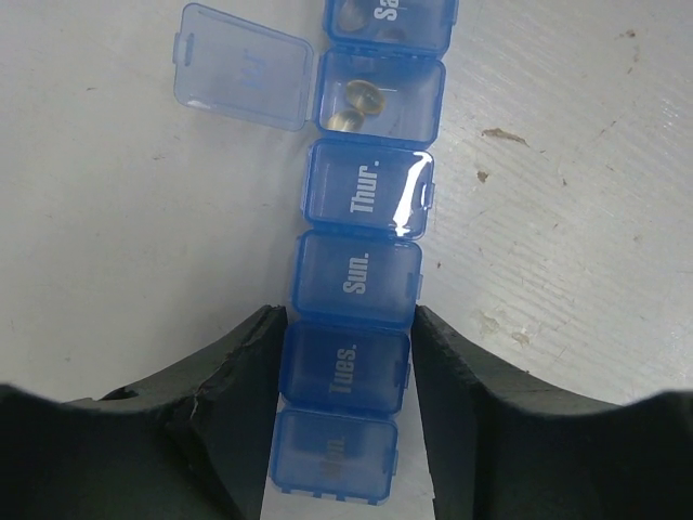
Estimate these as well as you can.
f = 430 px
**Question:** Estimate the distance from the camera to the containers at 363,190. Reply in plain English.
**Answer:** Its depth is about 0.130 m.

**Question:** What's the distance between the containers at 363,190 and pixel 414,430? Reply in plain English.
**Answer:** Straight line: 0.090 m.

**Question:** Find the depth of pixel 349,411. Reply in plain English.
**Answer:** It's about 0.135 m away.

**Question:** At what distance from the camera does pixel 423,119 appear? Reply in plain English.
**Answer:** Its depth is about 0.133 m.

